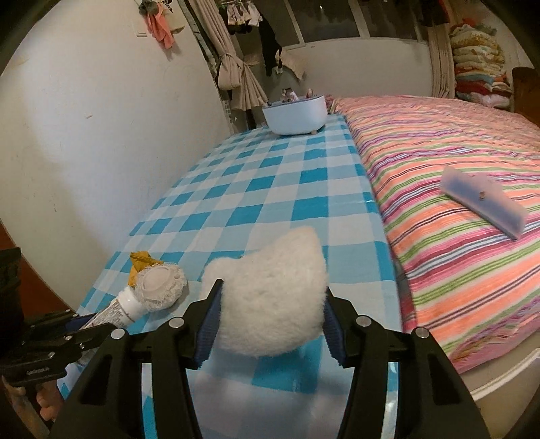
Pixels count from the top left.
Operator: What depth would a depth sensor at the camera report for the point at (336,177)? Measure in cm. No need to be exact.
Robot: Approximately 35 cm
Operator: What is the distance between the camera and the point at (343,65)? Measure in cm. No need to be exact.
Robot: Approximately 169 cm
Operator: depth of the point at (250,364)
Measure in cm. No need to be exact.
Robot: Approximately 16 cm
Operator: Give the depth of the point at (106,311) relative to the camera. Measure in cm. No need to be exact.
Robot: Approximately 14 cm
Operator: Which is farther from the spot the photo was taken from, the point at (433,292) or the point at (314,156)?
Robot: The point at (314,156)
